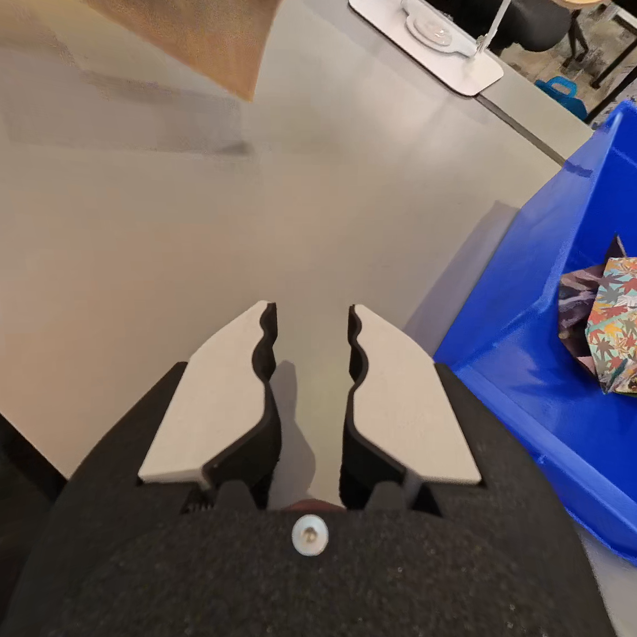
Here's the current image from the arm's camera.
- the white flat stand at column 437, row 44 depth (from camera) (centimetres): 44.2
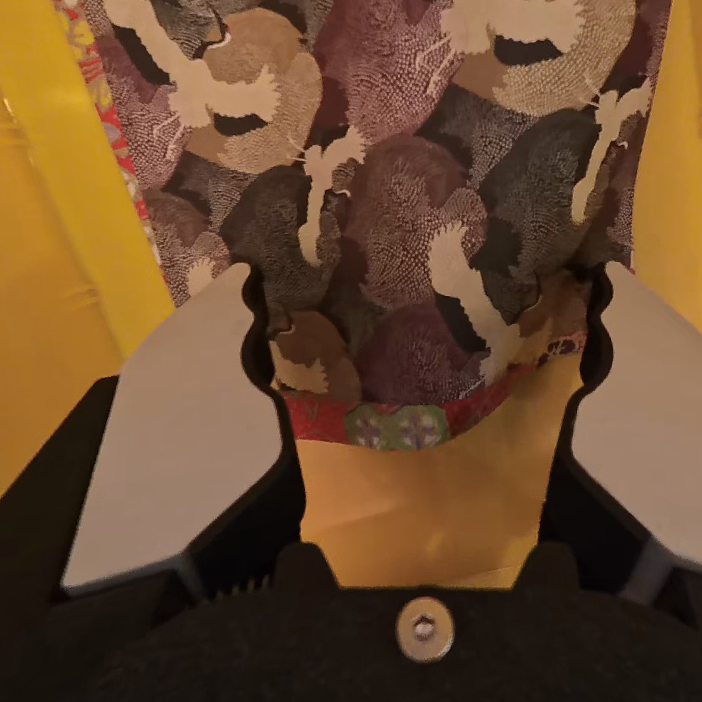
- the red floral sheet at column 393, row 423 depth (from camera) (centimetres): 13.6
